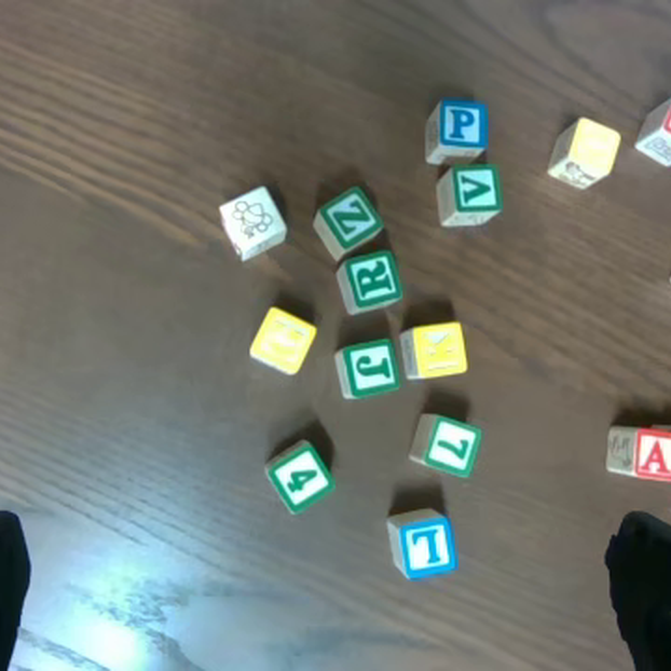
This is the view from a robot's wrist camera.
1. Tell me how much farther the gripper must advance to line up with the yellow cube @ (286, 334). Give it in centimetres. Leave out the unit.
24.5
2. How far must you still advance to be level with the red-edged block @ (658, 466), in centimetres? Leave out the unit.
22.6
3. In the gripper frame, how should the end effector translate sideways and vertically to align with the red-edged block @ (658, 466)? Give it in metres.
right: 0.212 / down: 0.163
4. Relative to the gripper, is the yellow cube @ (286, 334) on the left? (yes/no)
Yes
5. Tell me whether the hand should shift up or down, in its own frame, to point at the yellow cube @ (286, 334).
down
